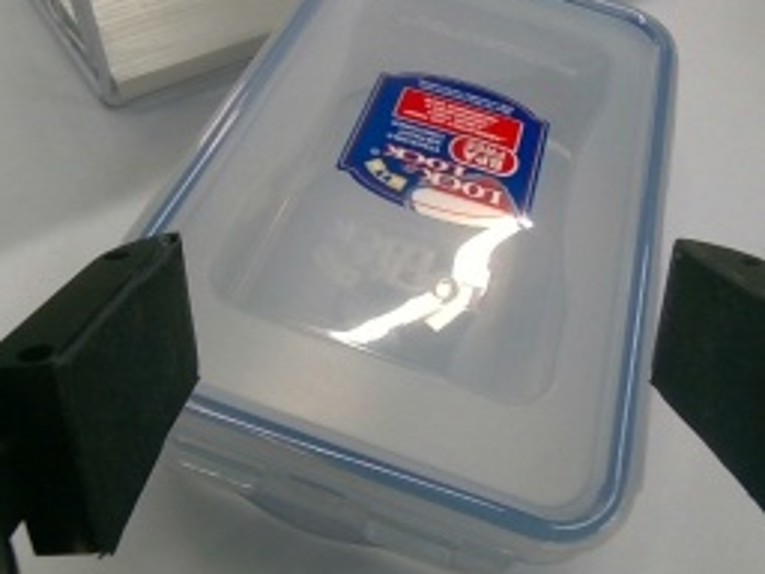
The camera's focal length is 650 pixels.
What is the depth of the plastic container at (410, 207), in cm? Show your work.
Actual size ≈ 12.1 cm
Edges: (149, 219), (650, 284)
Size in the image = sqrt((650 - 149)^2 + (284 - 219)^2) = 505 px
Distance from the camera = focal length * actual size / size in the image = 650 * 12.1 / 505 = 15.6 cm
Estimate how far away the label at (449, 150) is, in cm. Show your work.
Actual size ≈ 5.0 cm
Edges: (357, 127), (539, 173)
Size in the image = sqrt((539 - 357)^2 + (173 - 127)^2) = 188 px
Distance from the camera = focal length * actual size / size in the image = 650 * 5.0 / 188 = 17.3 cm
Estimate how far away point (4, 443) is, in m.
0.070
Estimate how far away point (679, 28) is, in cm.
34.2
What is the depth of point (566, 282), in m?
0.156
